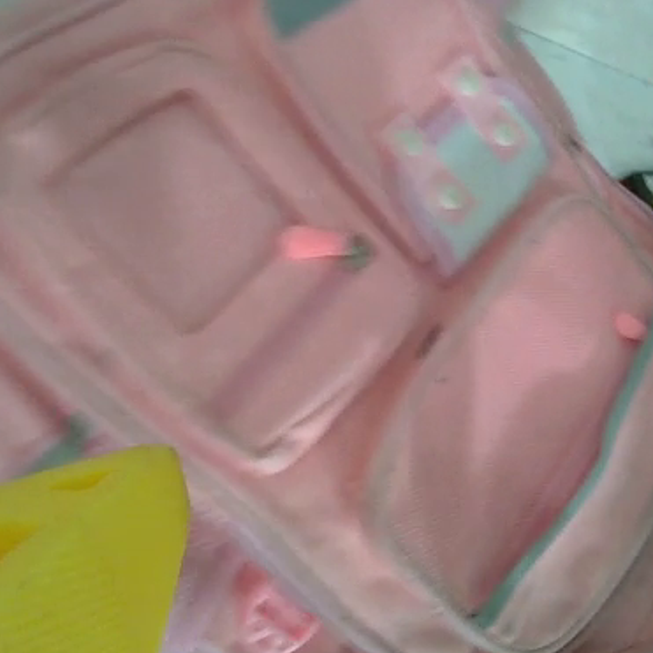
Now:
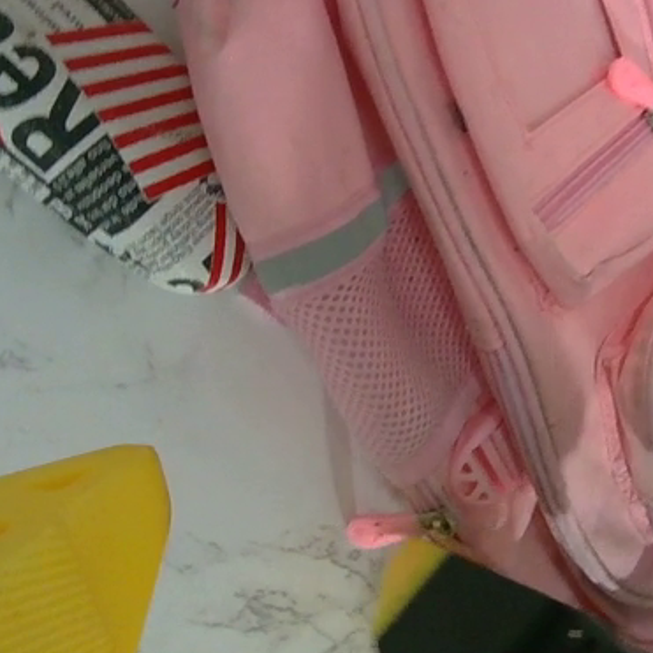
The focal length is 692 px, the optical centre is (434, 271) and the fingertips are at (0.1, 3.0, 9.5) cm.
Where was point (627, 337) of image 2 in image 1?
[363, 470]
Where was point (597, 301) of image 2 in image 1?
[321, 447]
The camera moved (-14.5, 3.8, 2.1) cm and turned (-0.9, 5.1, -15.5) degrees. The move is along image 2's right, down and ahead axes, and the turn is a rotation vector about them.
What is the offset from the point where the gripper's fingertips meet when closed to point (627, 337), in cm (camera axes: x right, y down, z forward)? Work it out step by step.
Match in image 1: (363, 470)
Lens distortion: small
Without the rotation = (363, 470) rotated by (0.9, -5.1, 15.5) degrees = (251, 427)
Shift in x = 251 - 627 = -376 px
Pixels from centre = 251 - 434 = -183 px
Depth = (focal length × move right - pixels from centre × move ahead) / shift = (692 × (-14.5) - (-183) × 2.1) / (-376) = (-10034 - (-384.3)) / (-376) = -9649.7 / (-376) = 25.7 cm
Right of the camera = (x - centre x) × depth / focal length = (627 - 434) × 25.7 / 692 = 7.2 cm
Down from the camera = (y - centre y) × depth / focal length = (337 - 271) × 25.7 / 692 = 2.5 cm
From the fingertips = (right, down, depth) - fingertips = (7.2, 2.5, 25.7) - (0.1, 3.0, 9.5) = (7.1, -0.5, 16.2) cm
Would the fingertips close on that exact spot? no
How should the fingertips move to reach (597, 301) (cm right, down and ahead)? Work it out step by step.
Match in image 1: (321, 447)
Lens distortion: small
Without the rotation = (321, 447) rotated by (0.9, -5.1, 15.5) degrees = (215, 394)
Shift in x = 215 - 597 = -382 px
Pixels from centre = 215 - 434 = -219 px
Depth = (focal length × move right - pixels from centre × move ahead) / shift = (692 × (-14.5) - (-219) × 2.1) / (-382) = (-10034 - (-459.9)) / (-382) = -9574.1 / (-382) = 25.1 cm
Right of the camera = (x - centre x) × depth / focal length = (597 - 434) × 25.1 / 692 = 5.9 cm
Down from the camera = (y - centre y) × depth / focal length = (301 - 271) × 25.1 / 692 = 1.1 cm
From the fingertips = (right, down, depth) - fingertips = (5.9, 1.1, 25.1) - (0.1, 3.0, 9.5) = (5.8, -1.9, 15.6) cm
Would the fingertips close on that exact spot? no
